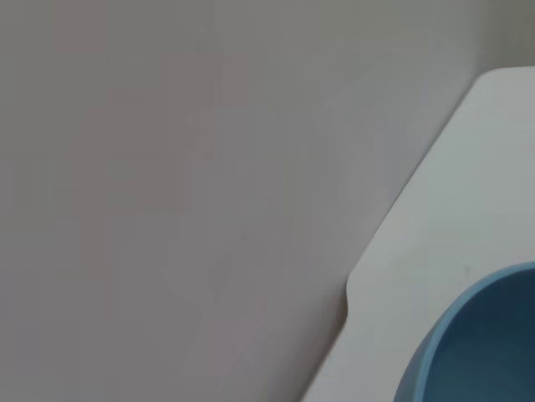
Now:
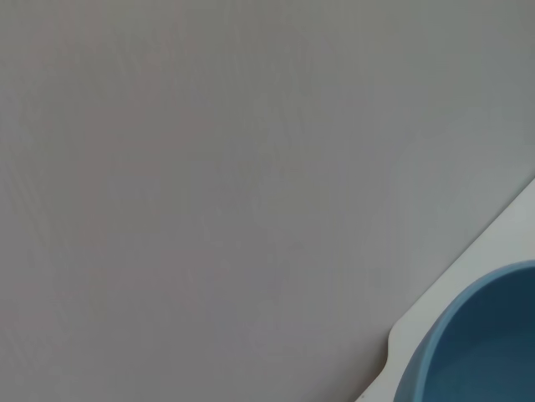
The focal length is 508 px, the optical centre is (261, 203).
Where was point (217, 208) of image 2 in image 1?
[132, 235]
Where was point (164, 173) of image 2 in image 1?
[57, 221]
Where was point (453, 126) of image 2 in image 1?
[367, 66]
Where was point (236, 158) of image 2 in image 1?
[138, 177]
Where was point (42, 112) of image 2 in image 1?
out of view
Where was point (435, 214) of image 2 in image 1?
[369, 160]
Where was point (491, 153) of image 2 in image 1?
[413, 80]
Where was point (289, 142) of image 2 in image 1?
[194, 140]
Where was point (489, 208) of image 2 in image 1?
[422, 135]
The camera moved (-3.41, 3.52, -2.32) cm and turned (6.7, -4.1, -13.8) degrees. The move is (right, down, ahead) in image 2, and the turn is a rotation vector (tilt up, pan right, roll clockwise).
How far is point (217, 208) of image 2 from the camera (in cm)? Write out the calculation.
In image 1: (132, 235)
Lens distortion: small
With the camera's turn undone = (132, 235) rotated by (-6.7, 4.1, 13.8) degrees = (158, 266)
Parallax in x = 158 − 217 = -59 px
Pixels from centre = 158 − 261 = -103 px
Depth = (focal length × move right − pixels from centre × move ahead) / parallax = (508 × (-3.41) − (-103) × (-2.32)) / (-59) = (-1732.28 − 238.96) / (-59) = -1971.24 / (-59) = 33.4 cm
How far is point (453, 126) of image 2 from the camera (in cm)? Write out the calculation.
In image 1: (367, 66)
Lens distortion: small
With the camera's turn undone = (367, 66) rotated by (-6.7, 4.1, 13.8) degrees = (425, 159)
Parallax in y = 159 − 126 = 33 px
Pixels from centre = 159 − 203 = -44 px
Depth = (focal length × move down − pixels from centre × move ahead) / parallax = (508 × 3.52 − (-44) × (-2.32)) / 33 = (1788.16 − 102.08) / 33 = 1686.08 / 33 = 51.1 cm
